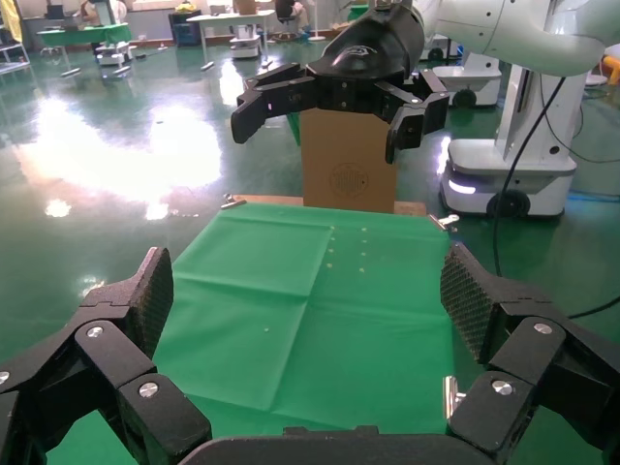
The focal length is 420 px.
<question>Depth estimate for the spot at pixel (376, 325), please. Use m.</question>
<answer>0.794 metres</answer>
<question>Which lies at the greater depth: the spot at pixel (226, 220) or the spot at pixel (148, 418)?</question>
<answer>the spot at pixel (226, 220)</answer>
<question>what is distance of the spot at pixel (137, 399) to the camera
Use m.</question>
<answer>0.082 metres</answer>
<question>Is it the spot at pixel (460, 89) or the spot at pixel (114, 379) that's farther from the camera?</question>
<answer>the spot at pixel (460, 89)</answer>
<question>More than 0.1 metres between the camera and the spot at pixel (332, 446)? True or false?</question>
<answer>false</answer>
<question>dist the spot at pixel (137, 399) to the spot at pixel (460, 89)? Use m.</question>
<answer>3.573 metres</answer>
